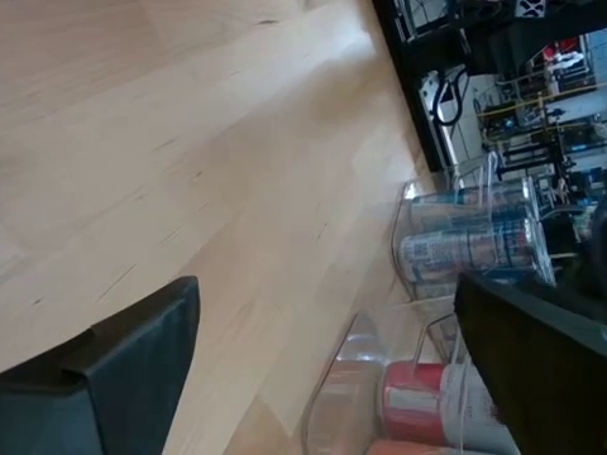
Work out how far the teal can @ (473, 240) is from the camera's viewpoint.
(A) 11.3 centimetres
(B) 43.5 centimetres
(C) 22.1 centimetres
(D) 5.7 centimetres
B
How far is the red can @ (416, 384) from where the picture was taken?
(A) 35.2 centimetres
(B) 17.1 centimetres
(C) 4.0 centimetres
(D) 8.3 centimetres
A
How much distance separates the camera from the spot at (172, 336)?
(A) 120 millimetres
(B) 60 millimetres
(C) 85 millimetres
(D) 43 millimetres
C
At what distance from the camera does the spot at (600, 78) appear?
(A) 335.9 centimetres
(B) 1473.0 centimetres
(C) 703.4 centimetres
A
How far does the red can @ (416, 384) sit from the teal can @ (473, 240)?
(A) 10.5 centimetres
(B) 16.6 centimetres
B
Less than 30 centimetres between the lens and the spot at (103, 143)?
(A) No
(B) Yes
B
